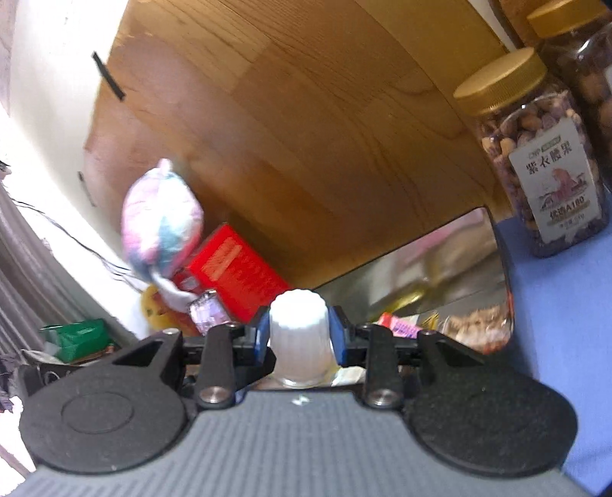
How far from the camera would you say point 166,299 is? Answer in meters. Number only.
0.378
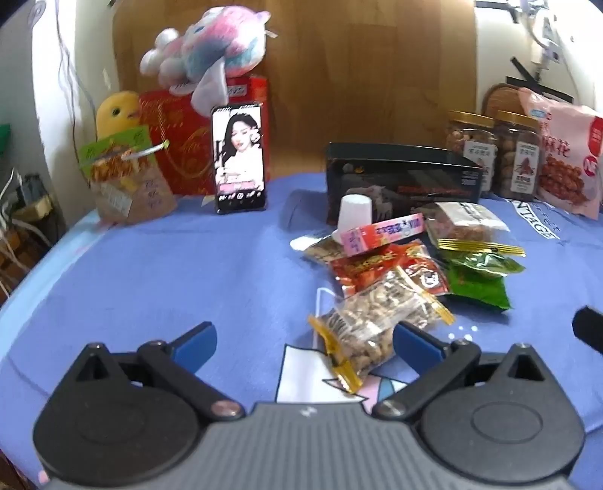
How far from the camera would you say point 415,283 is? Answer in meters. Number only.
0.215
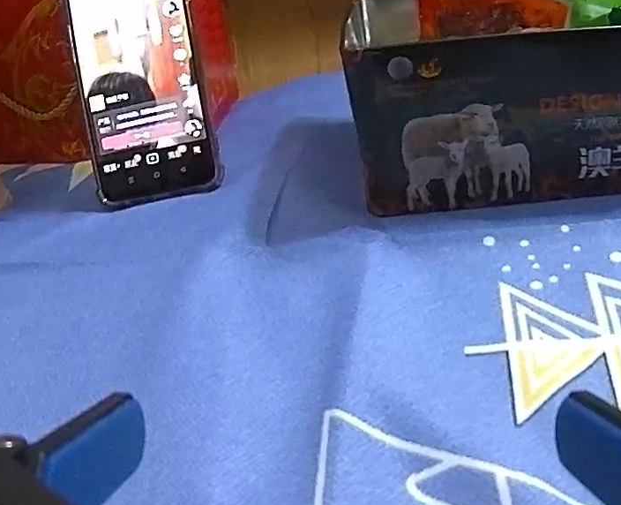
How far from the camera would you say point 10,56 is? Answer in meters. Number only.
0.405
